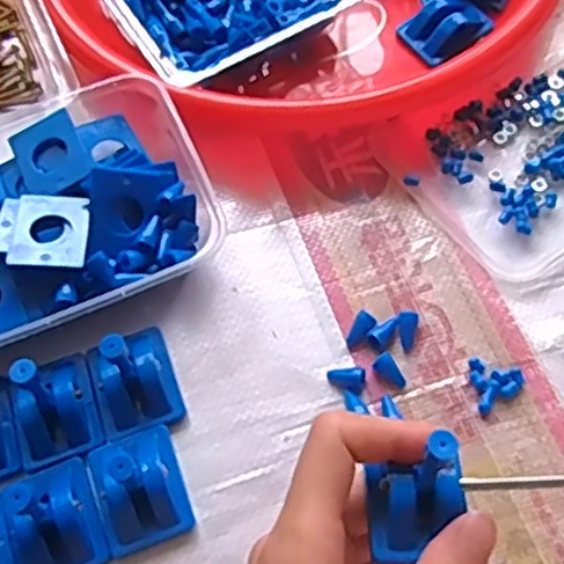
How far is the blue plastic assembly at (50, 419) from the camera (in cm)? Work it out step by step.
Edge pixels: (22, 359), (44, 466)
True size ≈ 4.4 cm
Apparent size = √((44 - 22)² + (466 - 359)²) = 109 px
Focal length ≈ 810 px
Depth = focal length · true size / apparent size = 810 · 4.4 / 109 = 32.7 cm
